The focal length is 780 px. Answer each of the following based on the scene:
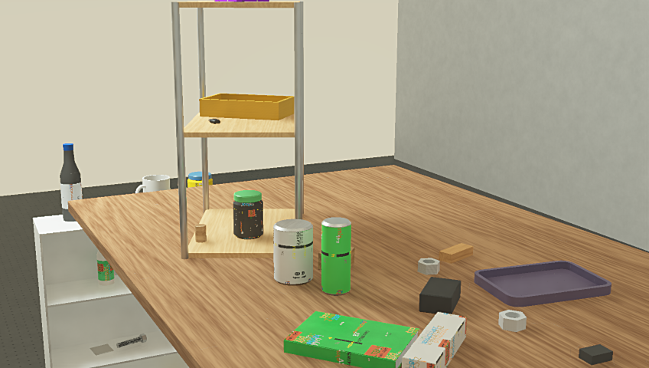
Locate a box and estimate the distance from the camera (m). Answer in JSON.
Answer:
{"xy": [437, 343], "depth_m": 1.138}

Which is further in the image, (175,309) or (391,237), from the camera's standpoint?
(391,237)

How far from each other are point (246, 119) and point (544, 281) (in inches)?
27.84

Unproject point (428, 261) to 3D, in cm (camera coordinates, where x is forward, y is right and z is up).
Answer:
(154.6, 20.6, -15.2)

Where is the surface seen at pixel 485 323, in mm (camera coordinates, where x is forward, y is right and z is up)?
(1295, 266, -230)

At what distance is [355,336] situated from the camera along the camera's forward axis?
46.88 inches

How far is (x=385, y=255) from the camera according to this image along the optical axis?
1.630 metres

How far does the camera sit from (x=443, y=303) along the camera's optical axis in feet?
4.333

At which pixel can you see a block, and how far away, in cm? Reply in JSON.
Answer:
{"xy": [595, 354], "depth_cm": 114.9}

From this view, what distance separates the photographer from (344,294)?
1415 mm

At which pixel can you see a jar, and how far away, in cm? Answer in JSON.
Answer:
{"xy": [248, 215], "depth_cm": 168.0}

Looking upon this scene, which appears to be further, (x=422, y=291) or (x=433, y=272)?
(x=433, y=272)

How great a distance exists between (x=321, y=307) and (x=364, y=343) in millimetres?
201

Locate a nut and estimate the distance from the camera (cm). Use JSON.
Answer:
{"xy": [512, 320], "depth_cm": 125.9}

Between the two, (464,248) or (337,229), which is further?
(464,248)

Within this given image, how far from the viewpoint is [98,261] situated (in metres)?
2.429

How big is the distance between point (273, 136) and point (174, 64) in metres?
0.236

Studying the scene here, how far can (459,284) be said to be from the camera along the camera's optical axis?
4.535 ft

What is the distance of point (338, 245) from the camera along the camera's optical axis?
1.384 m

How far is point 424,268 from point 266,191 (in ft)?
2.462

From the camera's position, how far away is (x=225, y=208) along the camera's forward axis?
6.508ft
